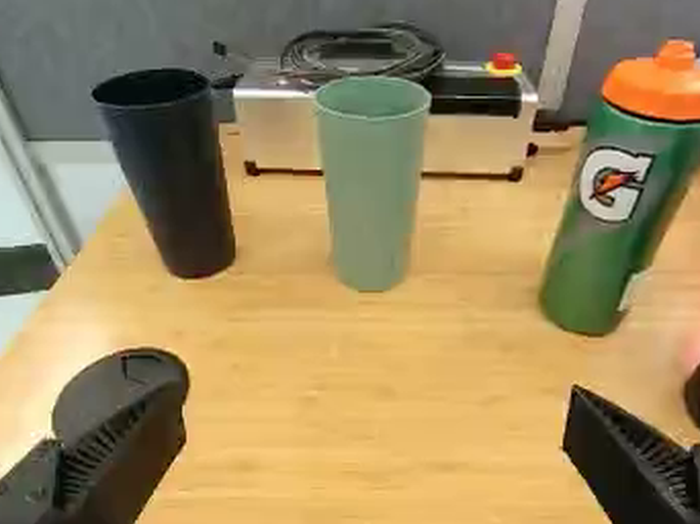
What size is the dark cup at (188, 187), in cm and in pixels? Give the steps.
True span ≈ 18.0 cm
Endpoints: (143, 70), (220, 268)
Apparent span = √((220 − 143)² + (268 − 70)²) = 212 px
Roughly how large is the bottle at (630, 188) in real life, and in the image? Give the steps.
True span ≈ 21.6 cm
Endpoints: (587, 331), (676, 42)
Apparent span = √((676 − 587)² + (331 − 42)²) = 302 px
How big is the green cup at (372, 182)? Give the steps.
True span ≈ 18.4 cm
Endpoints: (372, 76), (372, 291)
Apparent span = 291 − 76 = 215 px
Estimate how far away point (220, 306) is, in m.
0.437
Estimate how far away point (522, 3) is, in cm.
67.8
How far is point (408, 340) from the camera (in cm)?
40.7
